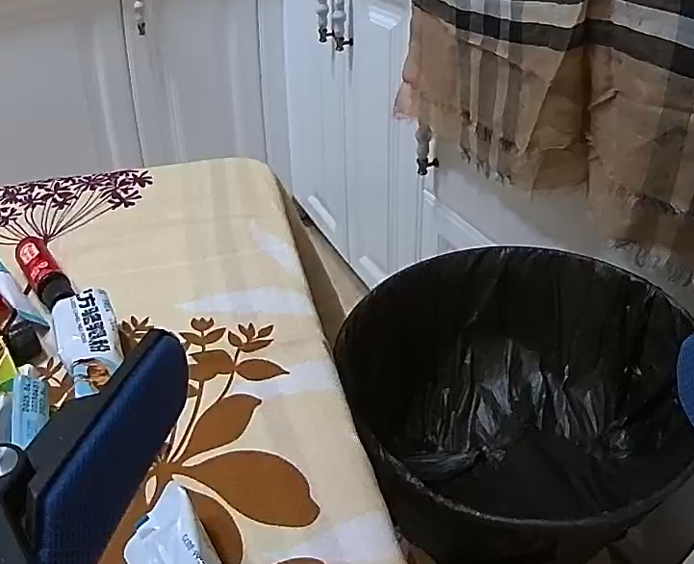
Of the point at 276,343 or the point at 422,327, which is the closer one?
the point at 276,343

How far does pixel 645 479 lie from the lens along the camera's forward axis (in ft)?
1.25

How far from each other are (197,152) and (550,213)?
91.4cm

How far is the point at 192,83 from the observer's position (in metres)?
1.20

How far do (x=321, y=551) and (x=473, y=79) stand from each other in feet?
1.61

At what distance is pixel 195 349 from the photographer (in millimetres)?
308

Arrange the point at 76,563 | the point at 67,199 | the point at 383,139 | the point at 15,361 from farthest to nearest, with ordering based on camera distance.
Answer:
the point at 383,139, the point at 67,199, the point at 15,361, the point at 76,563

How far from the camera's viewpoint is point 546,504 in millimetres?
399

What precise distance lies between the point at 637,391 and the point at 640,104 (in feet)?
0.78

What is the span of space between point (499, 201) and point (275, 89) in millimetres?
763

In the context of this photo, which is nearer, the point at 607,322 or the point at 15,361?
the point at 15,361

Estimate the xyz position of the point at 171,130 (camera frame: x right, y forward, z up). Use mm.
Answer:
(-394, 1244, 319)

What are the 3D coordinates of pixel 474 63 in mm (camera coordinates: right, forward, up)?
(126, 559, 219)

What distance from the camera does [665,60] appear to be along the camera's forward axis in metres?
0.35

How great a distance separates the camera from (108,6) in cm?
102.6

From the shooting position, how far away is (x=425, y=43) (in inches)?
25.13

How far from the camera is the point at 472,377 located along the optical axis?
0.52 meters

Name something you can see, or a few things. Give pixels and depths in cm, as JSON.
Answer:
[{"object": "black-lined round bin", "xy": [519, 396], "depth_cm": 50.3}]
